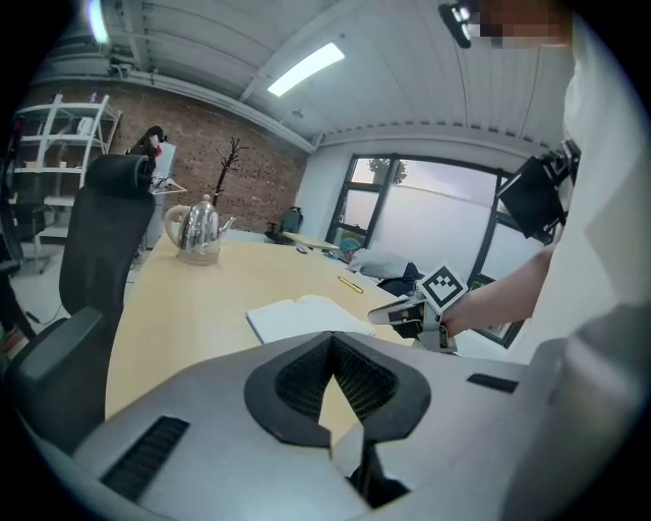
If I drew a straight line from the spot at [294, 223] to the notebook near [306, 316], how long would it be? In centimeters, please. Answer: Measured point to point, the spot at [294, 223] and the notebook near [306, 316] are 315 centimeters apart.
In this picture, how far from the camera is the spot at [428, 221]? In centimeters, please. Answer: The distance between the camera and the spot at [428, 221] comes out to 207 centimeters.
